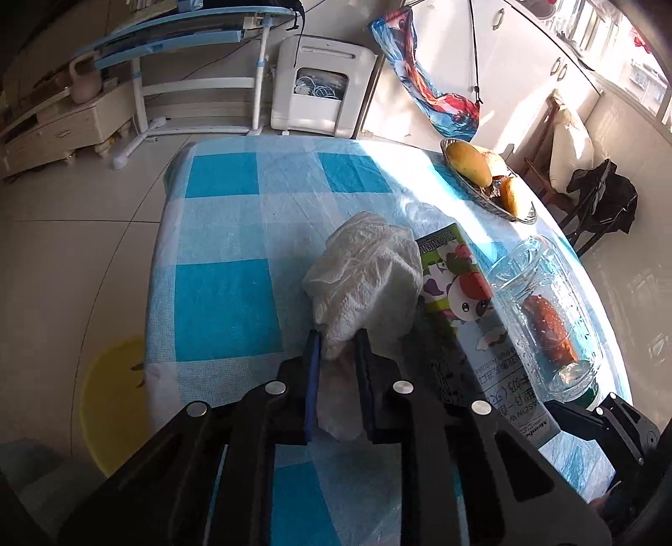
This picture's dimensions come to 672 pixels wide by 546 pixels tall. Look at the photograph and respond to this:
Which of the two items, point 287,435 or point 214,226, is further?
point 214,226

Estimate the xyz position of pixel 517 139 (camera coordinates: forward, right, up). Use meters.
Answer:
(0.947, 0.934, 0.682)

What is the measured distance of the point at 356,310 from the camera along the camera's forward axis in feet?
0.364

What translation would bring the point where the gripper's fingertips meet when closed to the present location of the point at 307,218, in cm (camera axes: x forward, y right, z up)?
(4.4, -1.8, 7.2)

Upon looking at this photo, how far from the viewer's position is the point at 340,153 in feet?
0.750

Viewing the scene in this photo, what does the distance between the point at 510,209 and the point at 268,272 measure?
0.277 metres

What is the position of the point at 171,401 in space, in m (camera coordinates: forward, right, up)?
(0.092, -0.076, -0.060)

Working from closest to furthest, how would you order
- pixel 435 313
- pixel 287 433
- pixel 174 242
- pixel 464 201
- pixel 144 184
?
1. pixel 287 433
2. pixel 435 313
3. pixel 174 242
4. pixel 464 201
5. pixel 144 184

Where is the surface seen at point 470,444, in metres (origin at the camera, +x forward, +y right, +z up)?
(0.054, 0.039, -0.049)

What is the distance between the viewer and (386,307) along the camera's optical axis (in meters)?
0.115

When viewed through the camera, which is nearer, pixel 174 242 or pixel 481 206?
pixel 174 242

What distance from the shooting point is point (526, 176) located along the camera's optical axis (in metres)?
1.045

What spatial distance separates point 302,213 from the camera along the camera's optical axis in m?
0.175

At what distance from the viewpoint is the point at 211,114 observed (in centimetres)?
103.5

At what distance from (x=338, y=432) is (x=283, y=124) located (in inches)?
43.84

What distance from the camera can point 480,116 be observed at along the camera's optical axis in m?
0.880

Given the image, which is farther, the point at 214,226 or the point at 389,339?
the point at 214,226

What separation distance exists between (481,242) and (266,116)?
1100mm

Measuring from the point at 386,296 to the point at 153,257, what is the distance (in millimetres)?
137

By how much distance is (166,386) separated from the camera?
0.312 ft

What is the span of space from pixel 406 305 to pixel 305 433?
71mm

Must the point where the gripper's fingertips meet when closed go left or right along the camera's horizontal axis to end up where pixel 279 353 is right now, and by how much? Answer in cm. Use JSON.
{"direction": "left", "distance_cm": 2.7}

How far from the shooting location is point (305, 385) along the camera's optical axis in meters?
0.080

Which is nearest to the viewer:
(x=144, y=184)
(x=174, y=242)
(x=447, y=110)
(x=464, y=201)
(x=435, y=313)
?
(x=435, y=313)

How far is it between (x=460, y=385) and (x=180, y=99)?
151.8cm

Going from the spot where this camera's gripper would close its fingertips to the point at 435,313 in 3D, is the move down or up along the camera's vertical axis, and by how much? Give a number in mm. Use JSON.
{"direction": "up", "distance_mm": 18}

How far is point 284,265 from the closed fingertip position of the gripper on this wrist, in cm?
5.2
